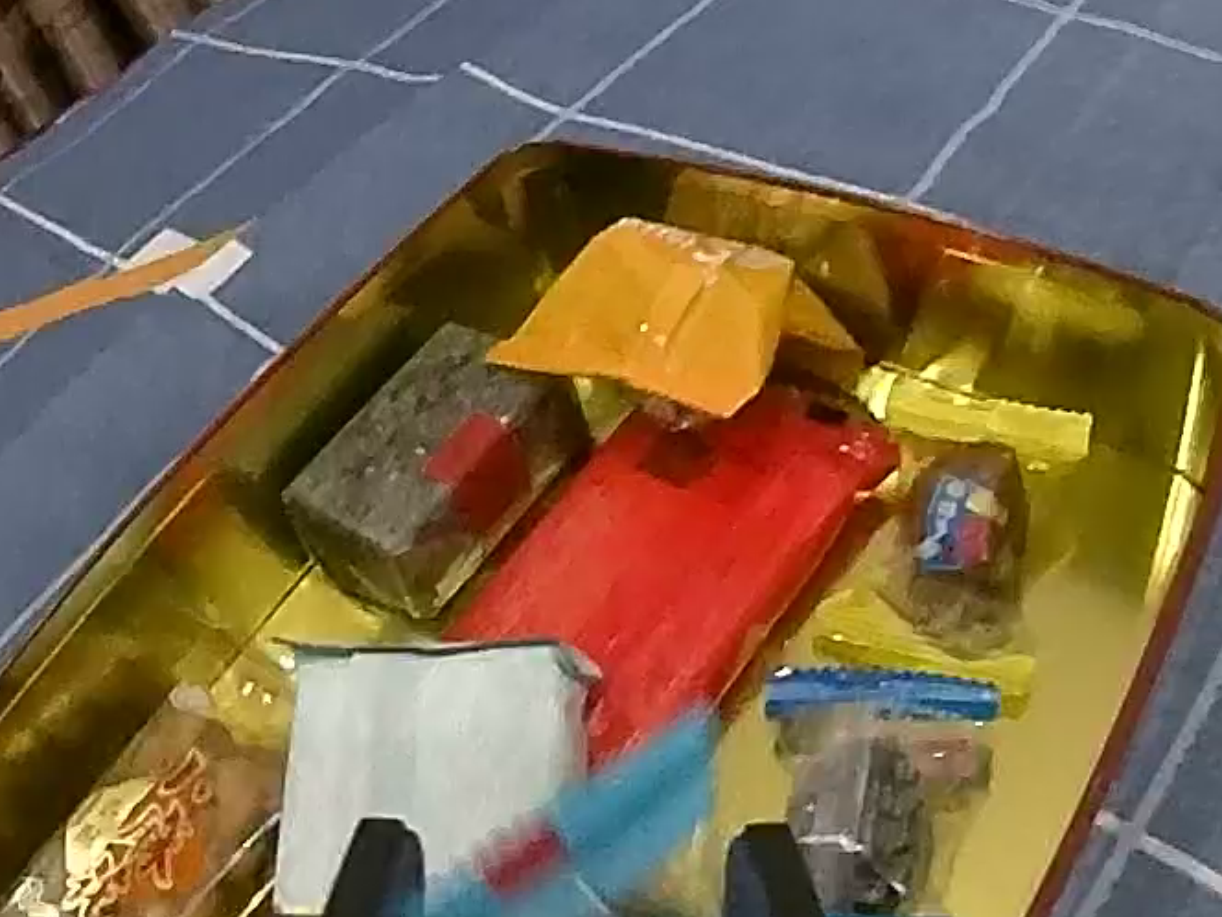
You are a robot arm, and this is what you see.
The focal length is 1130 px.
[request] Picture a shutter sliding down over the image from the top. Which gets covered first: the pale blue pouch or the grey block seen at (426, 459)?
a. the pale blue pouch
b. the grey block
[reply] b
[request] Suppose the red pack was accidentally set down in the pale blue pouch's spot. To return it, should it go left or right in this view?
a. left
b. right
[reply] b
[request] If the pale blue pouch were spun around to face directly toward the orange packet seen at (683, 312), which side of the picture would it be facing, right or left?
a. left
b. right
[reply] b
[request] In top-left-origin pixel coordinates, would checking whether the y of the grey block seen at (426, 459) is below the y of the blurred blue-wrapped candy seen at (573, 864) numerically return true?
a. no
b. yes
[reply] b
